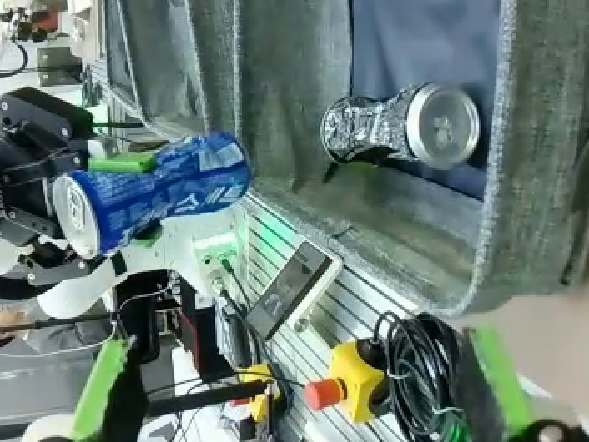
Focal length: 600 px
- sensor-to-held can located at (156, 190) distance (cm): 36.9
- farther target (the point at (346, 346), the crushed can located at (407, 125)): point at (346, 346)
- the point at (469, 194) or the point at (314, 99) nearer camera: point at (469, 194)
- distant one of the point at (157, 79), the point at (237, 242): point at (237, 242)
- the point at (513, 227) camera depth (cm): 24.4
